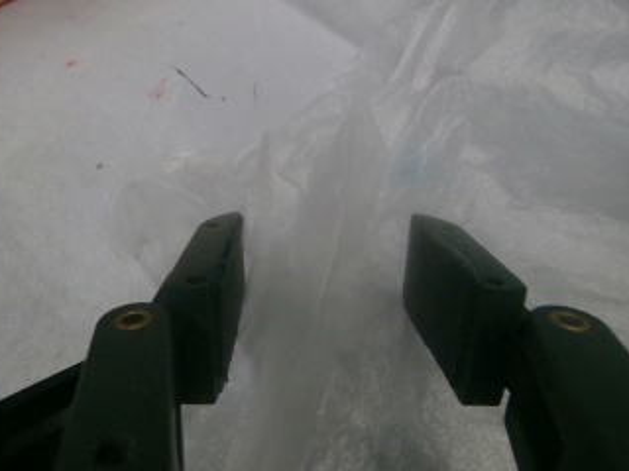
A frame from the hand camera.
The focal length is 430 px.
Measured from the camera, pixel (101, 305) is 11 cm away.
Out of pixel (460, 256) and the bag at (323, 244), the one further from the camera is the bag at (323, 244).
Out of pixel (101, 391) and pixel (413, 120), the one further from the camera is pixel (413, 120).
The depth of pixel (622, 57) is 15 cm.
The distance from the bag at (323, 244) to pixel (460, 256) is 4 cm.
